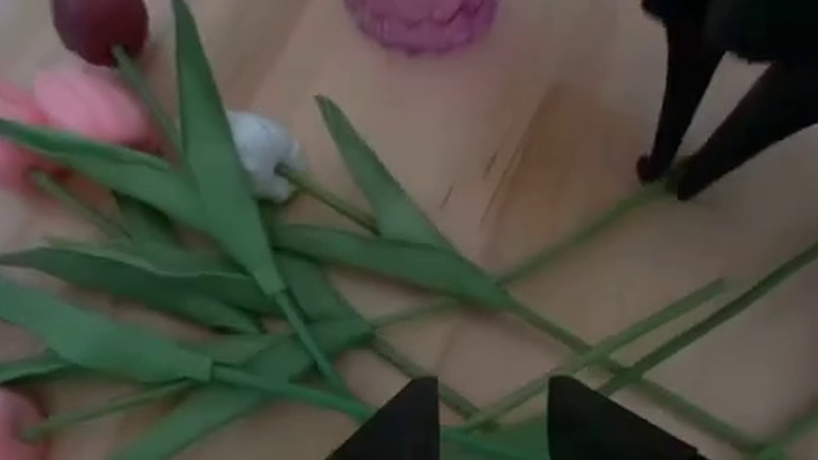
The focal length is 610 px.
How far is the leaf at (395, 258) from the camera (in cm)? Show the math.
Physical span ≈ 8.8 cm
Edge pixels: (277, 226), (502, 288)
Span in pixels = √((502 − 277)² + (288 − 226)²) = 233 px
Distance = focal length × physical span / span in pixels = 610 × 8.8 / 233 = 23.0 cm
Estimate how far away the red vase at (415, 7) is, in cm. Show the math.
Physical span ≈ 6.4 cm
Edge pixels: (349, 7), (496, 7)
Span in pixels = 496 − 349 = 147 px
Distance = focal length × physical span / span in pixels = 610 × 6.4 / 147 = 26.6 cm
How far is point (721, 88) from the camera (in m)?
0.26
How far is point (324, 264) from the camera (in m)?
0.23
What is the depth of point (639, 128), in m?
0.25
